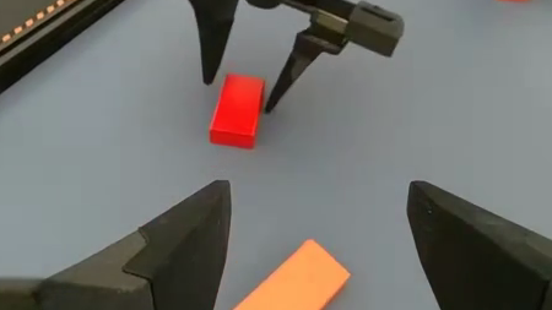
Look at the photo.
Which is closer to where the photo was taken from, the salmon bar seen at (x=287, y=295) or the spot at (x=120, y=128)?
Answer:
salmon bar seen at (x=287, y=295)
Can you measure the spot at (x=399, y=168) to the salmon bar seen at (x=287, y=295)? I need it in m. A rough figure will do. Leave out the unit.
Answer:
0.13
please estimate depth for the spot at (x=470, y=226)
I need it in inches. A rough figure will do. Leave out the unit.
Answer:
3
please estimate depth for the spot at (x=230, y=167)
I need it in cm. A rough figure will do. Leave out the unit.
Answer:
27
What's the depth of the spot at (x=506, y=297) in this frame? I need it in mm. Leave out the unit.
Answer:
67
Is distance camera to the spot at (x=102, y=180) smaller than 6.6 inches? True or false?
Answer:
False.
